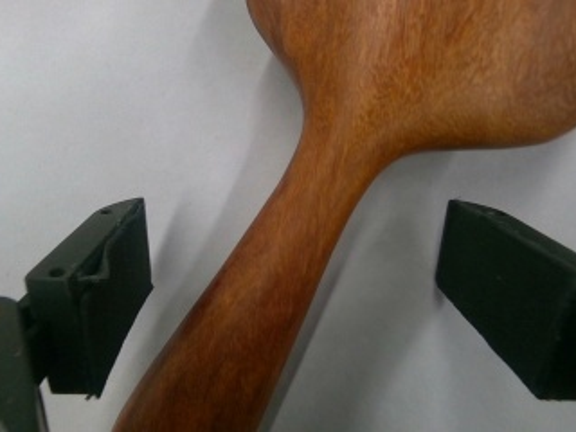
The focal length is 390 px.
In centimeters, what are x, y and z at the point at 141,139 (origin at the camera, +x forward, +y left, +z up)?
(12.0, 4.6, 2.4)

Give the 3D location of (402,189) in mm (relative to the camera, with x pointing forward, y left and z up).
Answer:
(117, -33, 8)

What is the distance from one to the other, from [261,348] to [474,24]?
3.10 inches

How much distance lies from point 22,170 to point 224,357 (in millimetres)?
92

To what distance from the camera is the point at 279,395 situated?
0.11 meters

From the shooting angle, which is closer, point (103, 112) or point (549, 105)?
point (549, 105)

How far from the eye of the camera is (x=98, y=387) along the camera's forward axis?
0.211ft

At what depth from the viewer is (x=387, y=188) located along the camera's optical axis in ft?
0.39

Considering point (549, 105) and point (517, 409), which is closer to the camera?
point (549, 105)

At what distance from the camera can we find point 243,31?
12.5 cm

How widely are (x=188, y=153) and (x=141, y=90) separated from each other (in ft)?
0.09

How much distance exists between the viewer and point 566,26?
79mm

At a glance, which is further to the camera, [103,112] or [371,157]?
[103,112]

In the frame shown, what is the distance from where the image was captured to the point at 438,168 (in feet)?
0.39

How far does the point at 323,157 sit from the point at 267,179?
0.04 meters

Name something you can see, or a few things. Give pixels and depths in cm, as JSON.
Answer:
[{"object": "unmarked wooden hairbrush", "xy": [377, 135], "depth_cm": 8.5}]

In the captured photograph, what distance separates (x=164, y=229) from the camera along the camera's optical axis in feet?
0.38

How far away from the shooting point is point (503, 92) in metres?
0.08
